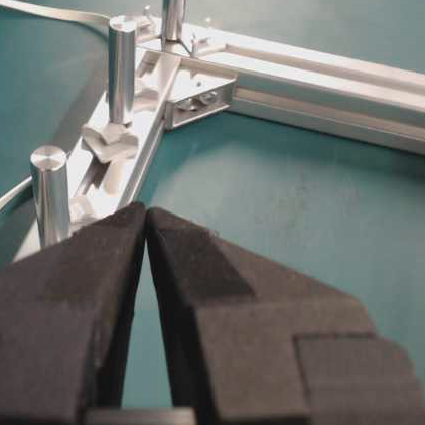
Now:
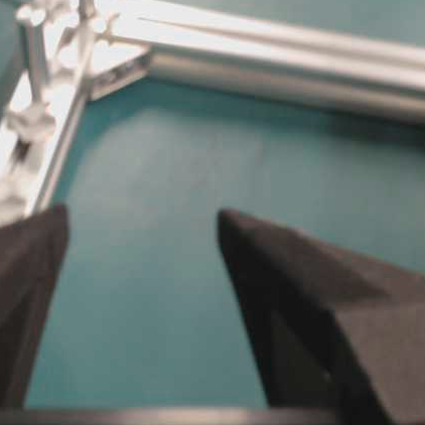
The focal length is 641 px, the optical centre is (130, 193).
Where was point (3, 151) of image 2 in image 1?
[77, 171]
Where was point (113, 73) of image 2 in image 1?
[194, 100]
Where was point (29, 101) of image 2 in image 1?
[107, 122]
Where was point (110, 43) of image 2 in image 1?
[192, 73]
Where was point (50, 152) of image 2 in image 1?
[128, 175]
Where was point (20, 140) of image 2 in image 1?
[97, 159]
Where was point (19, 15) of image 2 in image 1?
[111, 22]
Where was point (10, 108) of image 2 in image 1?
[89, 124]
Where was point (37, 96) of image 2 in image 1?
[117, 116]
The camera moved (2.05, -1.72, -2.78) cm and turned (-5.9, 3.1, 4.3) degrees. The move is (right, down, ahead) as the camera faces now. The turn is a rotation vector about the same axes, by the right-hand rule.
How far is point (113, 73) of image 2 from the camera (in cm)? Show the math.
Same point in image 1: (194, 100)
Lens distortion: small
Without the rotation = (194, 100) rotated by (5.9, -3.1, -4.3) degrees = (150, 29)
Shift in y = 29 − 73 = -44 px
Pixels from centre = 29 − 193 = -164 px
Depth = (focal length × move down − pixels from centre × move ahead) ÷ shift = (641 × (-1.72) − (-164) × (-2.78)) ÷ (-44) = (-1102.52 − 455.92) ÷ (-44) = -1558.44 ÷ (-44) = 35.4 cm
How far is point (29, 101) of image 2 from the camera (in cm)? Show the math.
Same point in image 1: (107, 122)
Lens distortion: small
Without the rotation = (107, 122) rotated by (5.9, -3.1, -4.3) degrees = (64, 57)
Shift in y = 57 − 101 = -44 px
Pixels from centre = 57 − 193 = -136 px
Depth = (focal length × move down − pixels from centre × move ahead) ÷ shift = (641 × (-1.72) − (-136) × (-2.78)) ÷ (-44) = (-1102.52 − 378.08) ÷ (-44) = -1480.6 ÷ (-44) = 33.6 cm
